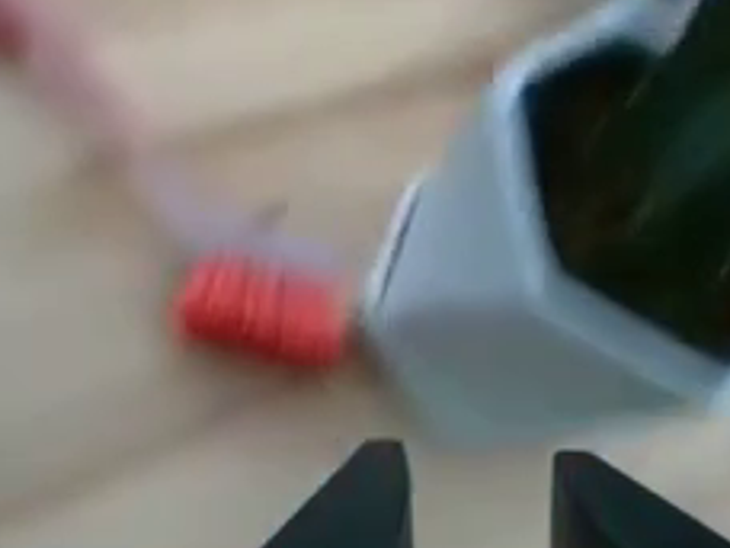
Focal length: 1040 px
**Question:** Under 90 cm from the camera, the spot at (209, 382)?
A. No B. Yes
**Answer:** B.

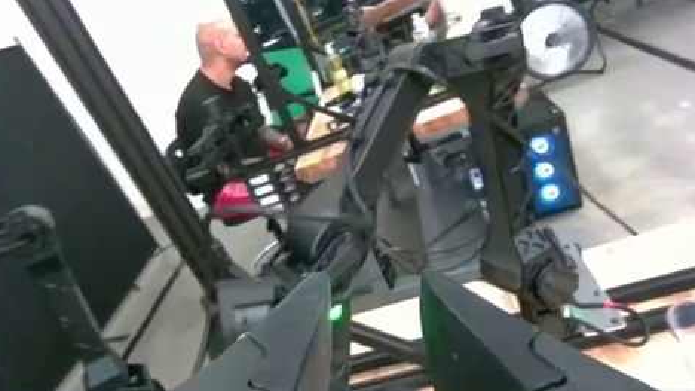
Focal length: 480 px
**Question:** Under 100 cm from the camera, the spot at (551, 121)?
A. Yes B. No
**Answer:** B.

